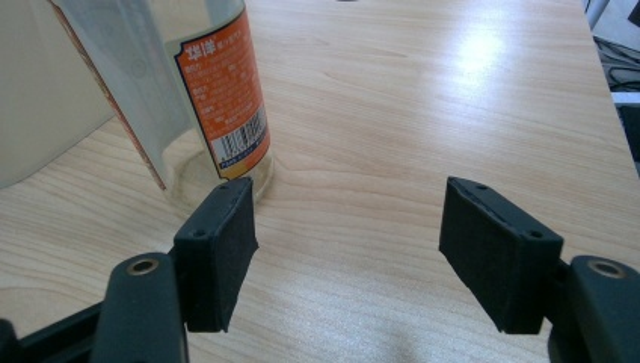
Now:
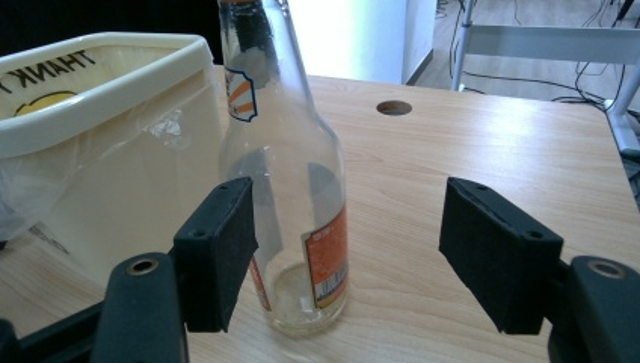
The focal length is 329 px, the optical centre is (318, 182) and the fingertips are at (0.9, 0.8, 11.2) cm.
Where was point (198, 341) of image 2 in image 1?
[83, 237]
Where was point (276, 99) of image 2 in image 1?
out of view
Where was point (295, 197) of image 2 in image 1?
out of view
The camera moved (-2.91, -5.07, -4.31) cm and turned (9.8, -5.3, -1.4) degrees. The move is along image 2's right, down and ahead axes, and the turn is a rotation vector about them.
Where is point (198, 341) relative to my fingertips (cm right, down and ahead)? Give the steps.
In image 1: (83, 237)
Lens distortion: small
Without the rotation = (83, 237) rotated by (-9.8, 5.3, 1.4) degrees = (116, 287)
Parallax in x = 116 - 198 = -82 px
Pixels from centre = 116 - 318 = -202 px
Depth = (focal length * move right - pixels from centre * move ahead) / parallax = (329 * (-2.91) - (-202) * (-4.31)) / (-82) = (-957.39 - 870.62) / (-82) = -1828.01 / (-82) = 22.3 cm
Right of the camera = (x - centre x) * depth / focal length = (198 - 318) * 22.3 / 329 = -8.1 cm
Down from the camera = (y - centre y) * depth / focal length = (341 - 182) * 22.3 / 329 = 10.8 cm
Offset = (right, down, depth) - fingertips = (-8.1, 10.8, 22.3) - (0.9, 0.8, 11.2) = (-9.0, 10.0, 11.1) cm
If I closed now, would that point be between the fingertips? no
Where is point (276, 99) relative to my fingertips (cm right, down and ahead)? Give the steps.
In image 1: out of view, so can't triangulate
Depth by eye ≈ 12.9 cm
Right of the camera = (x - centre x) * depth / focal length = (276 - 318) * 12.9 / 329 = -1.6 cm
Down from the camera = (y - centre y) * depth / focal length = (99 - 182) * 12.9 / 329 = -3.3 cm
Offset = (right, down, depth) - fingertips = (-1.6, -3.3, 12.9) - (0.9, 0.8, 11.2) = (-2.5, -4.1, 1.7) cm
If I closed now, would that point be between the fingertips? no
